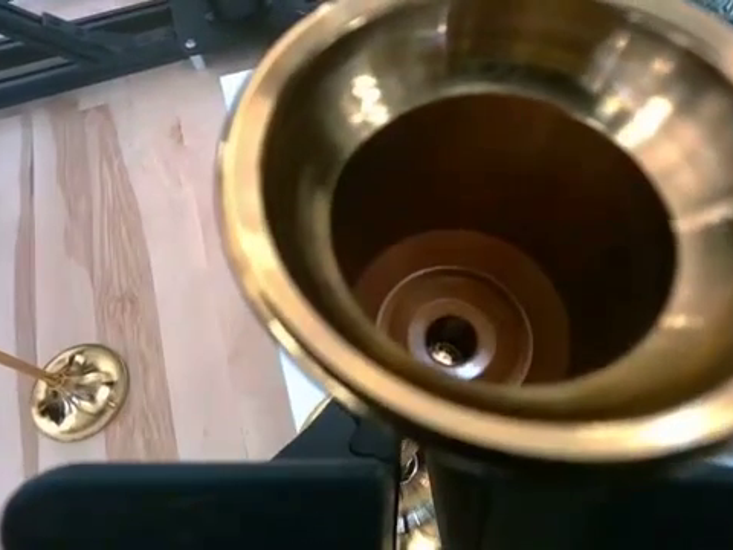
range to the surface at column 506, row 63 ... 8.8 cm.
greater camera distance (the surface at column 74, row 329, the surface at column 336, row 419) ... The surface at column 74, row 329.
proximity winner the surface at column 535, row 48 vs the surface at column 252, row 184 ... The surface at column 252, row 184.
